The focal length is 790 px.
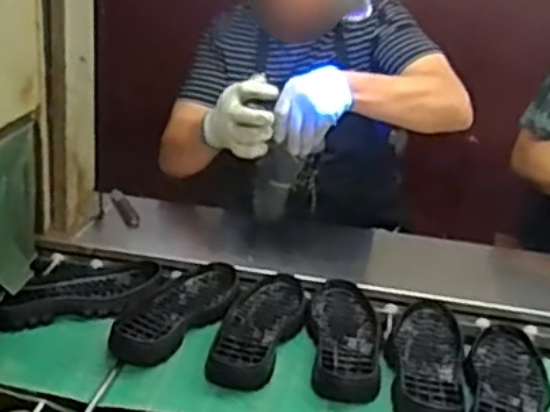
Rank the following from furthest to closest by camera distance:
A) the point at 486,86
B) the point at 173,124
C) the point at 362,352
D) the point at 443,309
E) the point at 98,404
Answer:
the point at 486,86 → the point at 173,124 → the point at 443,309 → the point at 362,352 → the point at 98,404

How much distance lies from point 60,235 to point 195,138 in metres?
0.315

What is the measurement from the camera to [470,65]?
2505 millimetres

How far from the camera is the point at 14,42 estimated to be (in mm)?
1106

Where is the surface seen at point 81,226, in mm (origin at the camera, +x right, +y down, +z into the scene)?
(-335, 35, 1344)

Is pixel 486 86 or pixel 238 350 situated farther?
pixel 486 86

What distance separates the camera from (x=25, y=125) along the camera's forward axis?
1.195m

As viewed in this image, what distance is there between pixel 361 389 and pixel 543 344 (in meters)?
0.362

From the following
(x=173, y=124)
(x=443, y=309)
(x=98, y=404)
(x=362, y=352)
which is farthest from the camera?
(x=173, y=124)

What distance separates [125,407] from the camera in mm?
958

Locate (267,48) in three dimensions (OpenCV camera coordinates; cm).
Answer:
(-1.5, -30.3, 152.4)

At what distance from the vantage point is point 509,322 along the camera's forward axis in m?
1.208

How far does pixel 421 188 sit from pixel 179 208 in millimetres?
1210

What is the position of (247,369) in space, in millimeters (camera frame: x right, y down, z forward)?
(-36, 213, 1025)

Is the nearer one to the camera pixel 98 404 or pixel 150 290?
pixel 98 404

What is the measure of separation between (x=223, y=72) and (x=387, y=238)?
484mm

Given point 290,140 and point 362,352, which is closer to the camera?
point 362,352

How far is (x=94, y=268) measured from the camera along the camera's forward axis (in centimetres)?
127.1

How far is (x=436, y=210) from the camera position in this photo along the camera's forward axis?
2.588m

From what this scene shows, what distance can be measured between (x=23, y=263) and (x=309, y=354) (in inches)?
17.16

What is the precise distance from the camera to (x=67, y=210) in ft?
4.309

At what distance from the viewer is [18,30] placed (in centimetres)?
111.6

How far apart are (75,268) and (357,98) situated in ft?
1.764
